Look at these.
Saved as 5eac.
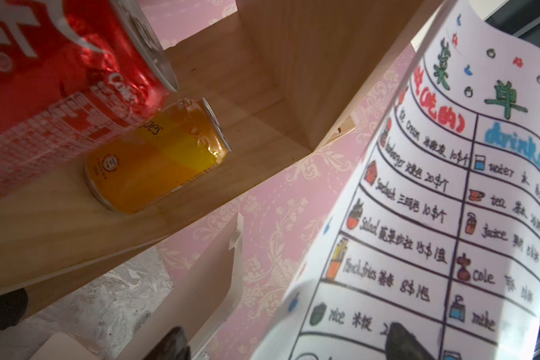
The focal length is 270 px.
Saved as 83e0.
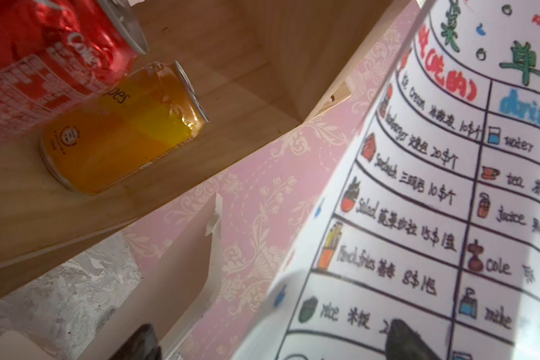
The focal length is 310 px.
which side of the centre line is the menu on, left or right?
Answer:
Right
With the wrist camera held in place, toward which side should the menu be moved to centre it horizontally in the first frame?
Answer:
Left
